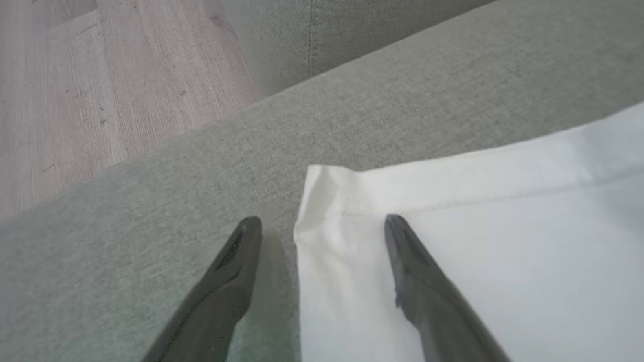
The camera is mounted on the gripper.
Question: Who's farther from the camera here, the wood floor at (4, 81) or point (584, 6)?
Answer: wood floor at (4, 81)

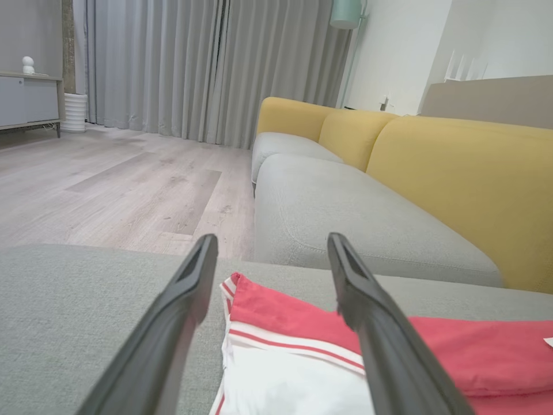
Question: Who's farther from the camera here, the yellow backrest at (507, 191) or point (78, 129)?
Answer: point (78, 129)

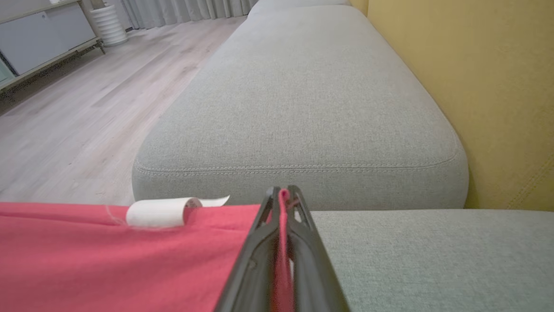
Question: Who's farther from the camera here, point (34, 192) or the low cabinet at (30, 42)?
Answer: low cabinet at (30, 42)

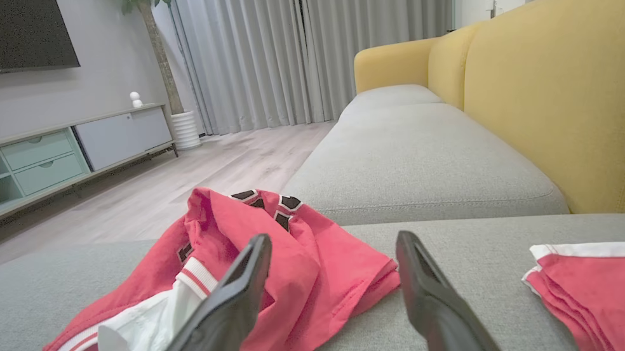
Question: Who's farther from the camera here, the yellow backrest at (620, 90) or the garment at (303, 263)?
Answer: yellow backrest

